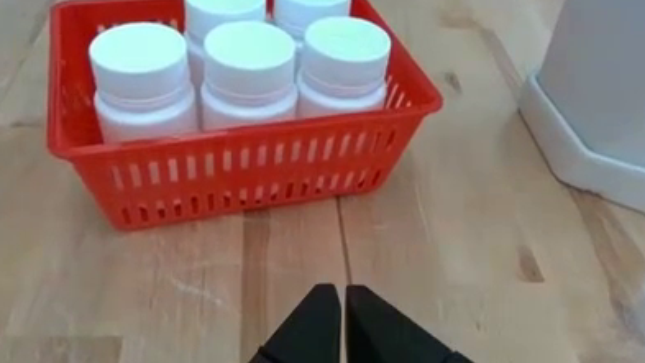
For my lab report, what is the width of the pill bottle at [248, 92]? Answer in metres.

0.034 m

Calculate the distance from the red basket at [176, 178] to the pill bottle at [248, 92]. Answer in metres.

0.044 m

What distance is the red basket from the camera at? Answer in metres.

0.212 m

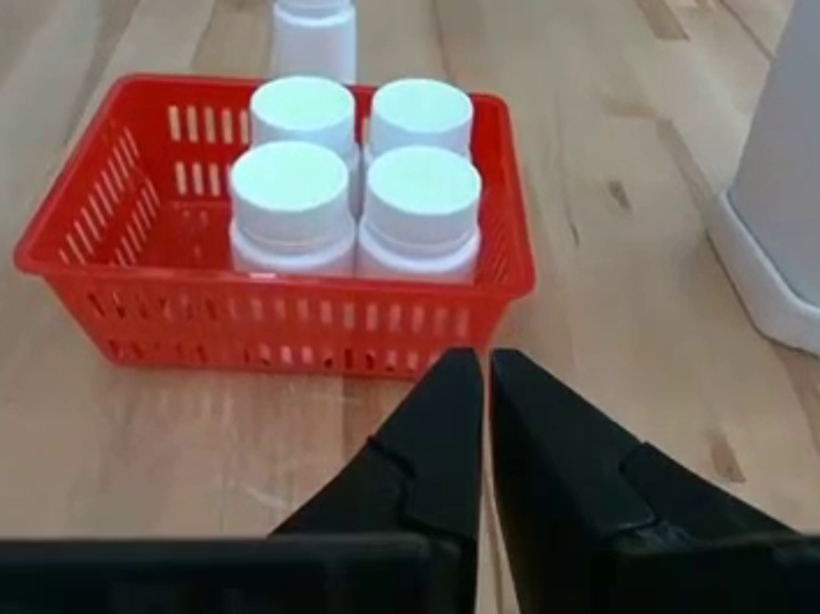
Calculate the distance from the red basket at [121, 244] to the pill bottle at [290, 230]. Answer in metres.

0.090 m

What distance is the red basket from the camera at? Answer in metres.

0.277 m

